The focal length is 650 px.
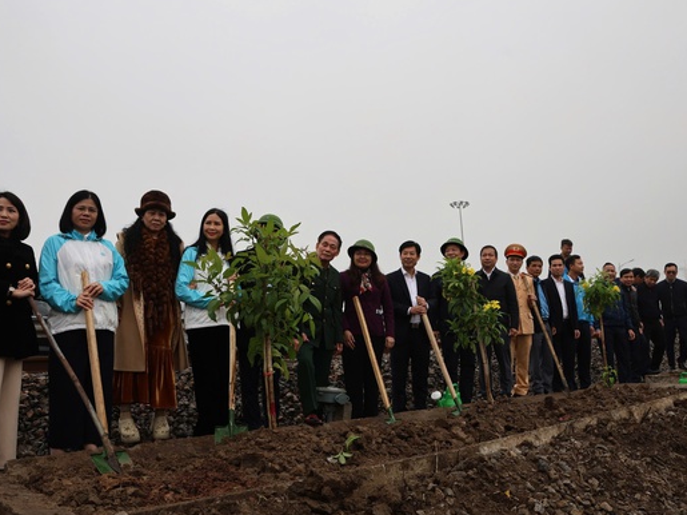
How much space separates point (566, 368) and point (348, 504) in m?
6.52

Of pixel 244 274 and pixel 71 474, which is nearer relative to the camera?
pixel 71 474

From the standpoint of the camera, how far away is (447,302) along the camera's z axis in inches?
287

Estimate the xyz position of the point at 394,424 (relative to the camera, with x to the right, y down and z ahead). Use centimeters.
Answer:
(38, 125, 483)

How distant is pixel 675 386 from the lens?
7518 millimetres

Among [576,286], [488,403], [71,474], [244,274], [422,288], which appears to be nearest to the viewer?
[71,474]

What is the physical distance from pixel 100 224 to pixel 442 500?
3051mm

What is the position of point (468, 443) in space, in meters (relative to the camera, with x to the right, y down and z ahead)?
(0.86, 1.27, 4.41)

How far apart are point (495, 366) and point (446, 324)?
132 inches

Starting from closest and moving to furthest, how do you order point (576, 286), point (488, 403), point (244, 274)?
1. point (244, 274)
2. point (488, 403)
3. point (576, 286)

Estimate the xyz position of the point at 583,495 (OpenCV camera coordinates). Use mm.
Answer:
(1384, 1373, 3698)

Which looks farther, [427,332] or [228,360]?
[427,332]

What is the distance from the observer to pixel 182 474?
11.5ft

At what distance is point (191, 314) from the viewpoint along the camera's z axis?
4919mm

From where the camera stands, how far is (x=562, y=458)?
4.29 metres

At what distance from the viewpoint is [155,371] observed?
4.91 metres

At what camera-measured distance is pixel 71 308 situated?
14.1 feet

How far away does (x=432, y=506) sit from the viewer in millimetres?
3170

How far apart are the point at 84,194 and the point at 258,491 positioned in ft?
8.66

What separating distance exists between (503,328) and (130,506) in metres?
4.68

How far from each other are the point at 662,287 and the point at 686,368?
83.1 inches

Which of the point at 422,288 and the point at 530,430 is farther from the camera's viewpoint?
the point at 422,288

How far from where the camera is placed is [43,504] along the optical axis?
288cm
